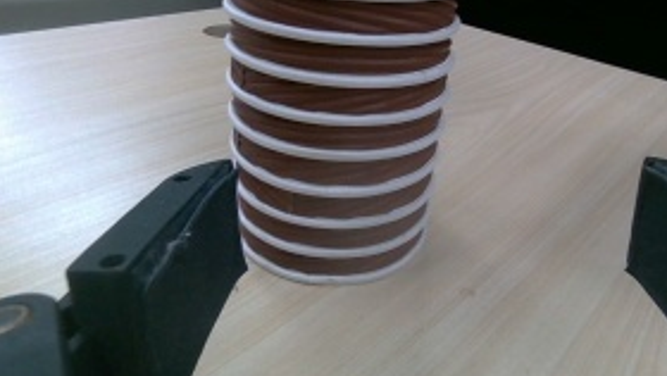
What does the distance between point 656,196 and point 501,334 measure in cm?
11.4

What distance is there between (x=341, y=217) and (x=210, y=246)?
4.21 inches

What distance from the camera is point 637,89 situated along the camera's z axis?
0.432m

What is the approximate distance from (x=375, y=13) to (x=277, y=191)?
7.6cm

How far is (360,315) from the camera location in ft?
0.648

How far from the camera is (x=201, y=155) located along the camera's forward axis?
297mm

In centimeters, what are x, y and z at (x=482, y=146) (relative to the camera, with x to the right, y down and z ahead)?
(9.5, -2.7, 32.2)

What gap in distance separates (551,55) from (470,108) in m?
0.192

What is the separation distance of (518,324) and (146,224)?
159mm

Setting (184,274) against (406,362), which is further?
(406,362)

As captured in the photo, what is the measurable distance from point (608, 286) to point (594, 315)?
0.022 metres

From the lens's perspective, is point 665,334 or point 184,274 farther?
point 665,334

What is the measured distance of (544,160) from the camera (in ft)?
1.019

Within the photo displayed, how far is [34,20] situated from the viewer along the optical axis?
144.5cm

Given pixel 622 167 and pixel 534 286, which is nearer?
pixel 534 286

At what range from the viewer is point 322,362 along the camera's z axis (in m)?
0.179

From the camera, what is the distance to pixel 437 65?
0.592ft

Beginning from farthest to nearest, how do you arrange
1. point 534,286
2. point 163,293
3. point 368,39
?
point 534,286 → point 368,39 → point 163,293

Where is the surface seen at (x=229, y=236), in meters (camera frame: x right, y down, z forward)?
(-0.019, 0.009, 0.097)

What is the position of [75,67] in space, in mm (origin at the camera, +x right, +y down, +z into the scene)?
(-192, -91, 402)

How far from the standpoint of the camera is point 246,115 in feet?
0.635

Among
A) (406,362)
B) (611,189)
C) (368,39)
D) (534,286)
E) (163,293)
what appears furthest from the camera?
(611,189)

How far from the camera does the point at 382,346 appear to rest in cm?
18.5
